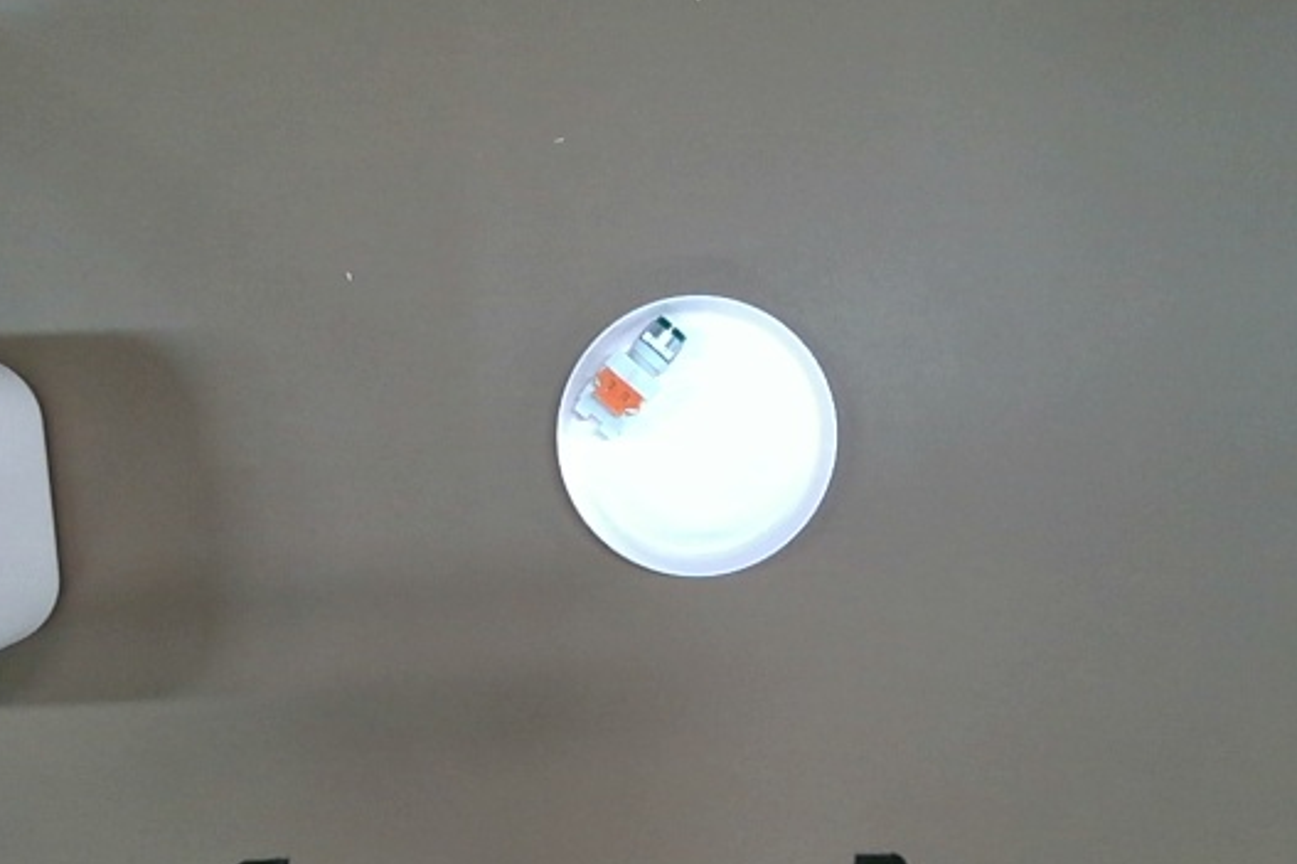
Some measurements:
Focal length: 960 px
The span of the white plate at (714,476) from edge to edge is 18.3 centimeters.
